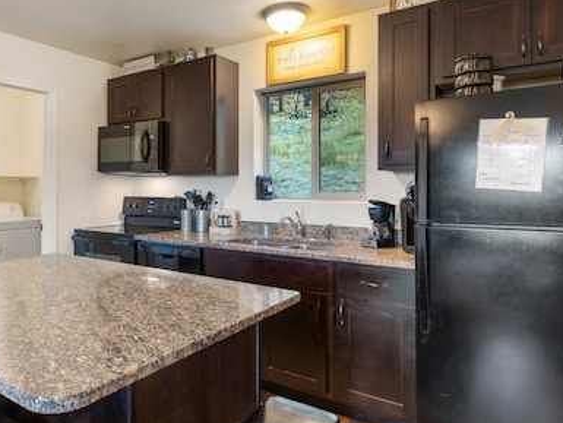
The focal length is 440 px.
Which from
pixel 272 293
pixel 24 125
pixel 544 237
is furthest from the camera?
pixel 24 125

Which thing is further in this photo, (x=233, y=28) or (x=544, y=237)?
(x=233, y=28)

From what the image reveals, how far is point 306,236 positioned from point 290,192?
413 millimetres

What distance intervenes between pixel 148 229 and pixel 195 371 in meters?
2.74

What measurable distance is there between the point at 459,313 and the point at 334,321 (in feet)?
2.26

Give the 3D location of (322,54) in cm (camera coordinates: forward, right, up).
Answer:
(305, 27, 108)

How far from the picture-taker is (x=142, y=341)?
951mm

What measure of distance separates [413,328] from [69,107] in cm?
304

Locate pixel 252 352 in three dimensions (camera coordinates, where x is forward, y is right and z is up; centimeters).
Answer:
(148, -11, -46)

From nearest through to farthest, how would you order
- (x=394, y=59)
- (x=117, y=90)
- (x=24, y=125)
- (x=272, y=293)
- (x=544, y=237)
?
1. (x=272, y=293)
2. (x=544, y=237)
3. (x=394, y=59)
4. (x=117, y=90)
5. (x=24, y=125)

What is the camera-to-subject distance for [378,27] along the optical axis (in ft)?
9.11

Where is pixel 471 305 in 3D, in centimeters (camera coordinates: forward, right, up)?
(195, 76, -38)

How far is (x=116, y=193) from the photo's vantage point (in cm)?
395

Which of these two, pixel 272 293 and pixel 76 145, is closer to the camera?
pixel 272 293

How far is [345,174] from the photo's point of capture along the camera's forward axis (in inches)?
125

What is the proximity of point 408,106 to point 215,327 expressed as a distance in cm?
193

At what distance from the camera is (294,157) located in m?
3.38

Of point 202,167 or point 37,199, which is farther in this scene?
point 37,199

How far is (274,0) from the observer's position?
8.71 ft

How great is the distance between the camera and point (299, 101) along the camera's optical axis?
334 centimetres

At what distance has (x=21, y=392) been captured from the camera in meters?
0.70

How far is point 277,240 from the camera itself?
3.18 metres

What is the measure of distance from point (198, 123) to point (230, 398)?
2308mm
